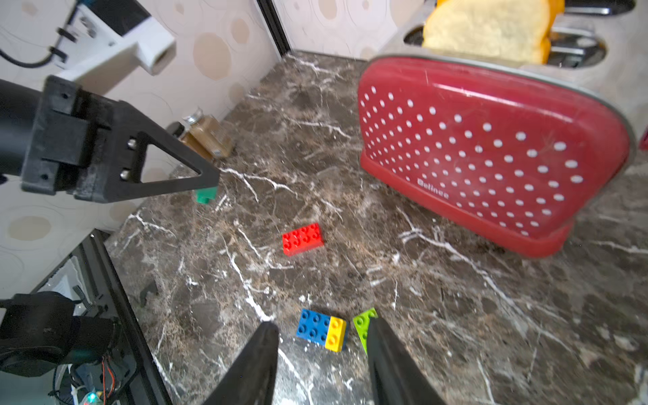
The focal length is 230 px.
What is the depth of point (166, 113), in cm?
59.1
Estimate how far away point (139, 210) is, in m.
0.560
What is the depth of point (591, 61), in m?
0.170
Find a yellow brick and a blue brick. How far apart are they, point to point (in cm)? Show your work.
Yellow brick: pixel (338, 324), depth ≈ 28.3 cm
Blue brick: pixel (314, 322), depth ≈ 29.8 cm
Difference in the image plane ≈ 3.2 cm
Depth difference = 29.8 − 28.3 = 1.5 cm
Total distance = √(difference in the image plane² + depth difference²) = √(3.2² + 1.5²) = 3.5 cm
